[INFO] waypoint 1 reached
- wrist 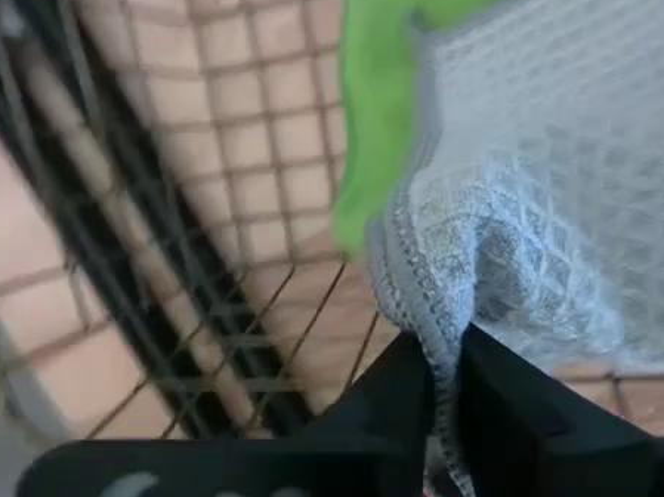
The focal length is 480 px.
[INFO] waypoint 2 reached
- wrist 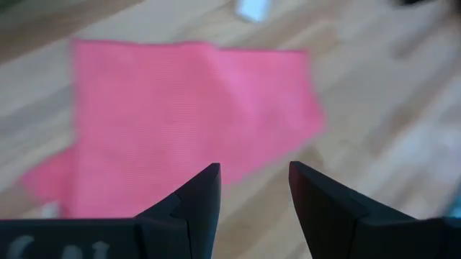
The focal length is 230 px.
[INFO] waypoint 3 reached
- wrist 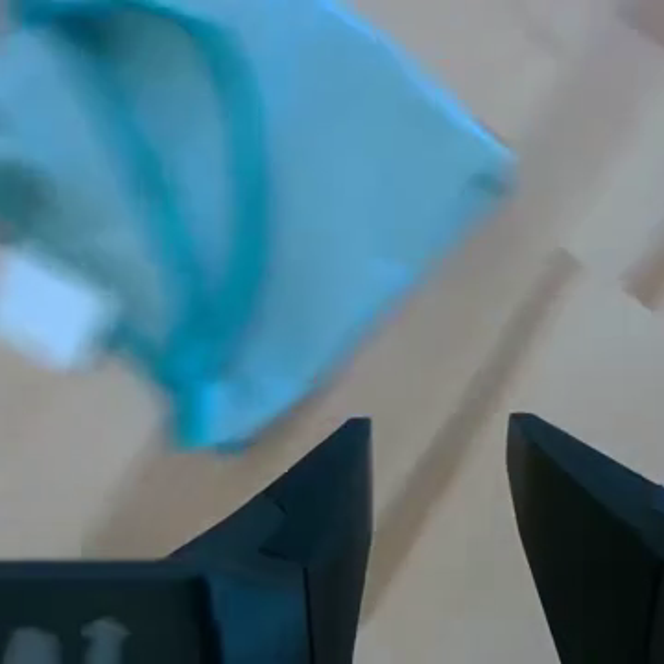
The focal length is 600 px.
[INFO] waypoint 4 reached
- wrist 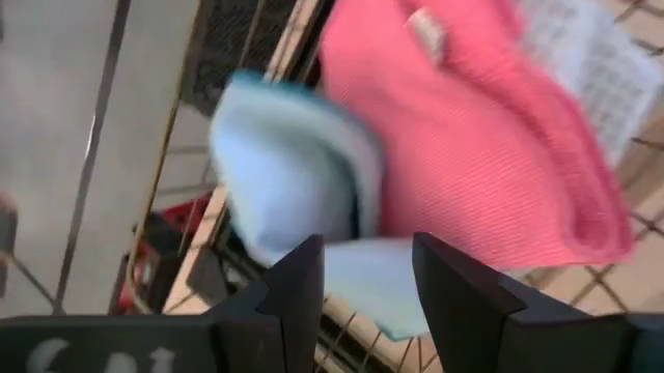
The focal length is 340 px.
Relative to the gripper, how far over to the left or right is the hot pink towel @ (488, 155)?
right: 0.052 metres

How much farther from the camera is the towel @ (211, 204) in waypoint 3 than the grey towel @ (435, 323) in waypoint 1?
0.160 metres

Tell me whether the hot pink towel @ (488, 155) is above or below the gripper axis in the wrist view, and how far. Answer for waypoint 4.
up: 0.022 metres

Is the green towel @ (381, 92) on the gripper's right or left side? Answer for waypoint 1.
left

